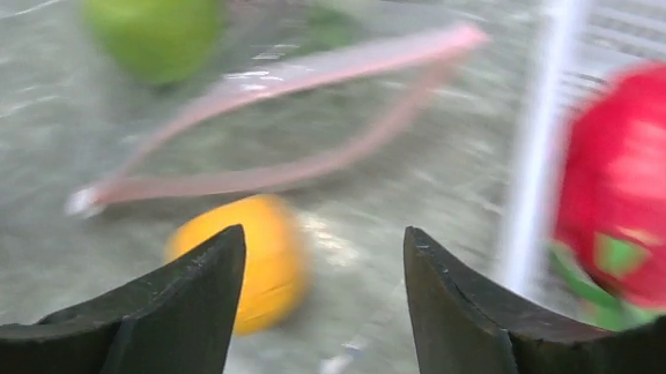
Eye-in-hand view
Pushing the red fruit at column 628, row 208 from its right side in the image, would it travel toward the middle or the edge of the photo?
The middle.
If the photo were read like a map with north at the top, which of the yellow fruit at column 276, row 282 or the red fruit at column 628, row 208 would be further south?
The yellow fruit.
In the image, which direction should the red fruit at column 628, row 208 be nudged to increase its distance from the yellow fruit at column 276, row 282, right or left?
Right.
